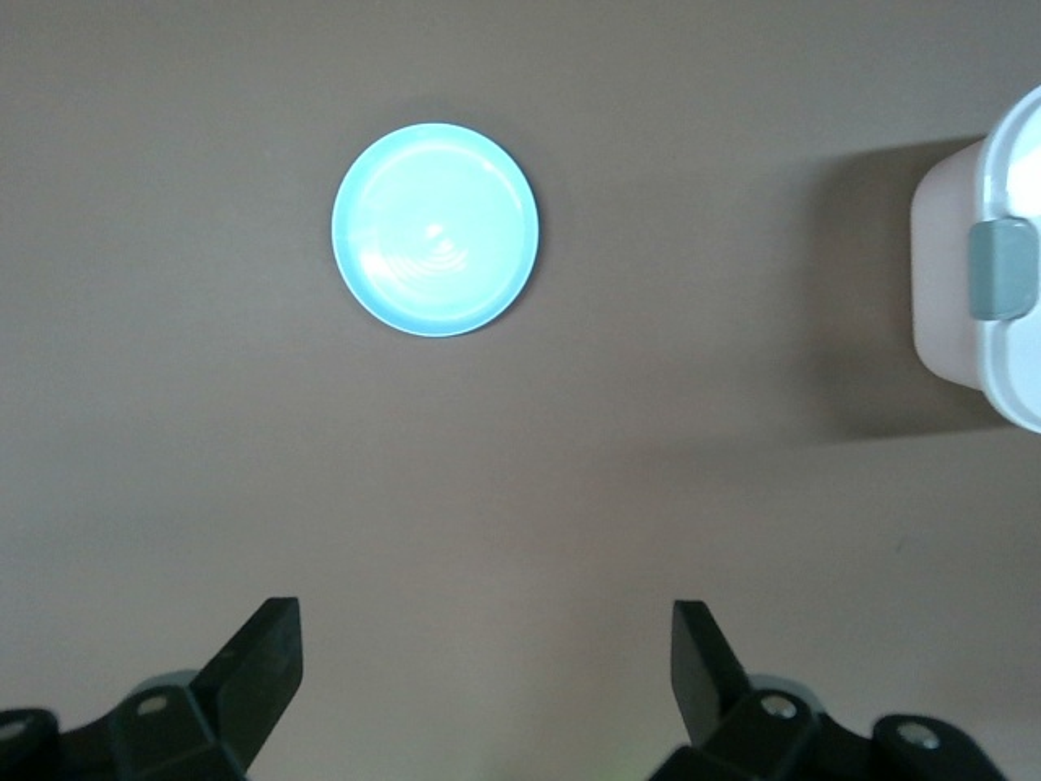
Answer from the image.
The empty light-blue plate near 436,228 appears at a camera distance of 572 millimetres.
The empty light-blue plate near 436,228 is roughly 187 millimetres across.
